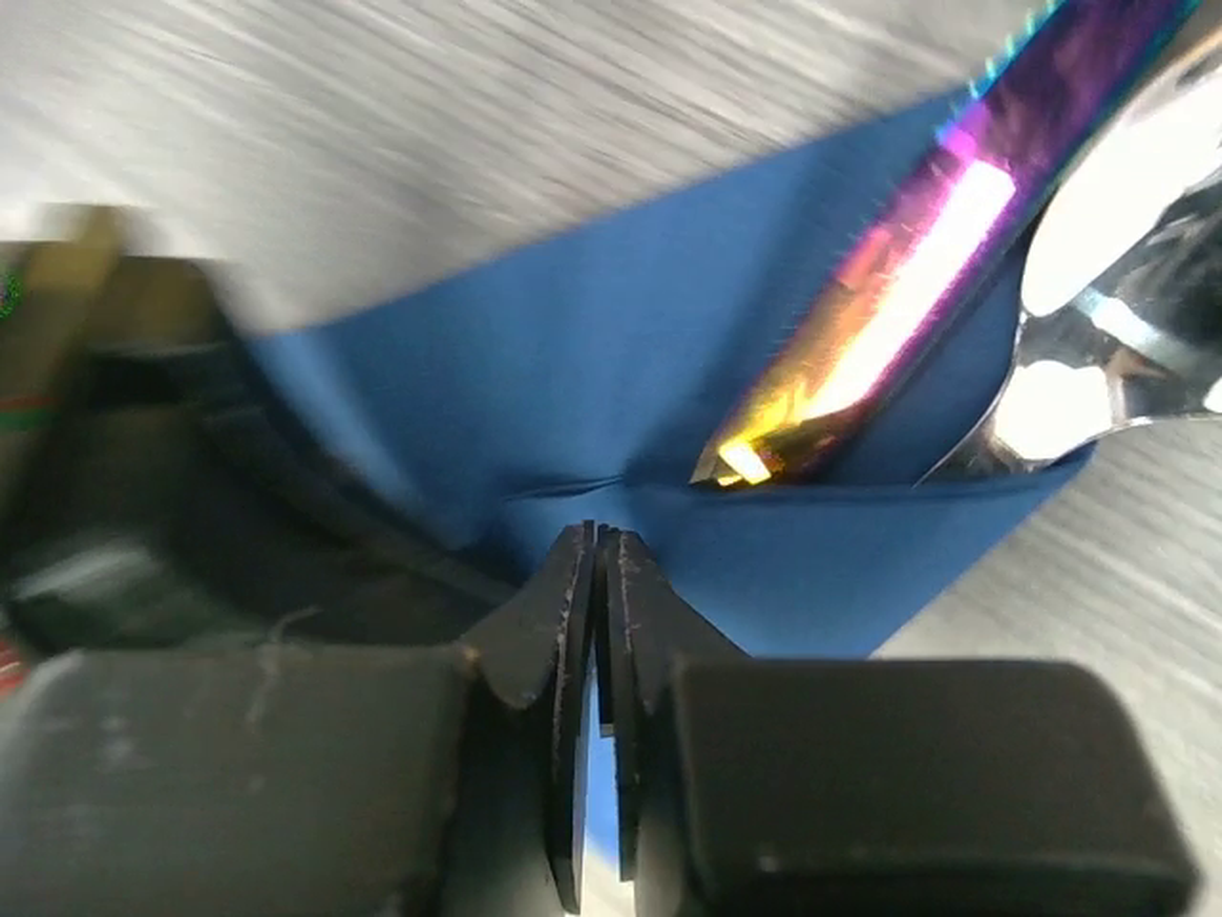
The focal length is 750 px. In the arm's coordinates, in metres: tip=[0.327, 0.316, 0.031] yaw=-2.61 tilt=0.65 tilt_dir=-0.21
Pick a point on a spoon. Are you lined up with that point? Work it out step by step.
Spoon: at (1117, 352)
Where the gripper would land if it went straight down: (630, 518)
Gap right in the image ≈ 0.076 m
Gap up in the image ≈ 0.050 m
Image right, in the arm's axes = (cos(yaw), sin(yaw)) = (cos(-2.61), sin(-2.61)) = (-0.862, -0.507)
Image up, in the arm's axes = (-sin(yaw), cos(yaw)) = (0.507, -0.862)
Move = gap right · image right + gap up · image up = 0.076 · (-0.862, -0.507) + 0.050 · (0.507, -0.862) = (-0.040, -0.082) m
New position = tip + move = (0.327, 0.316) + (-0.040, -0.082) = (0.287, 0.234) m
Length of the move = √((-0.040)² + (-0.082)²) = 0.091 m
Lined up (within 0.02 m)? 0.091 ≥ 0.02, so no
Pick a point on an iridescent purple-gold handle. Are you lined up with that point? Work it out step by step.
Iridescent purple-gold handle: at (982, 182)
Where the gripper would land if it went straight down: (630, 518)
Gap right in the image ≈ 0.055 m
Gap up in the image ≈ 0.071 m
Image right, in the arm's axes = (cos(yaw), sin(yaw)) = (cos(-2.61), sin(-2.61)) = (-0.862, -0.507)
Image up, in the arm's axes = (-sin(yaw), cos(yaw)) = (0.507, -0.862)
Move = gap right · image right + gap up · image up = 0.055 · (-0.862, -0.507) + 0.071 · (0.507, -0.862) = (-0.011, -0.089) m
New position = tip + move = (0.327, 0.316) + (-0.011, -0.089) = (0.316, 0.227) m
Length of the move = √((-0.011)² + (-0.089)²) = 0.090 m
Lined up (within 0.02 m)? 0.090 ≥ 0.02, so no
